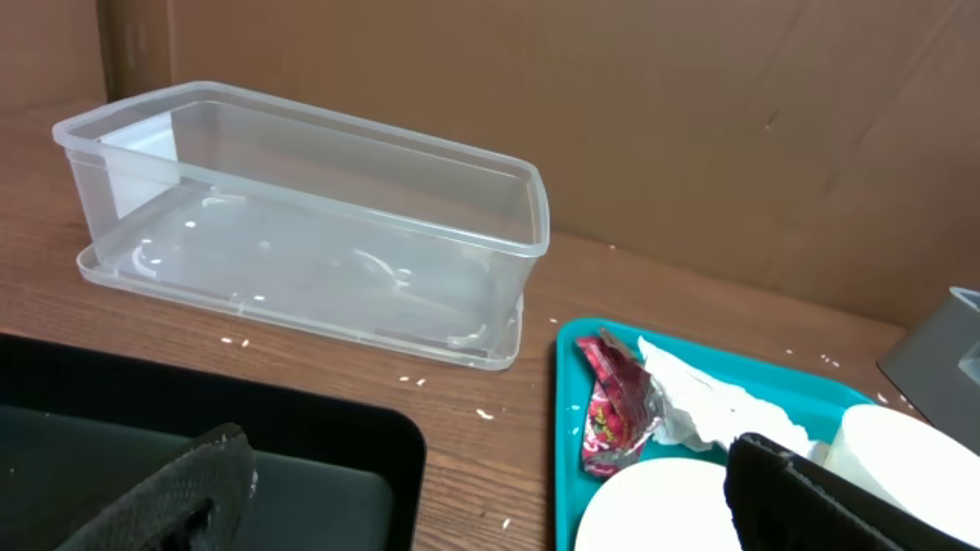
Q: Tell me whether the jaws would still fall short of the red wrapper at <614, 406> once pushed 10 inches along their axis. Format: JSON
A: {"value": false}
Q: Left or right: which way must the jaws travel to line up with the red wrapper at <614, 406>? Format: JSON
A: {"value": "right"}
